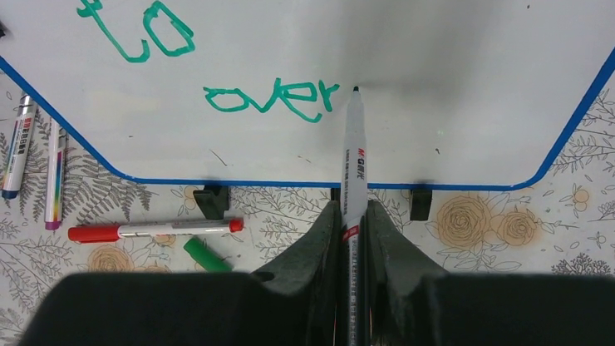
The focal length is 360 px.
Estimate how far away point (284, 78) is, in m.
0.18
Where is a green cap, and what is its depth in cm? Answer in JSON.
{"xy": [204, 256], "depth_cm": 28.4}
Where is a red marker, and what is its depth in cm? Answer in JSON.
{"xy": [94, 234], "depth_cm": 28.4}
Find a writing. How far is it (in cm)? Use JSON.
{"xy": [282, 94], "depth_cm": 18.8}
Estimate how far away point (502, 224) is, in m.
0.27
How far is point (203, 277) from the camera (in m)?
0.03
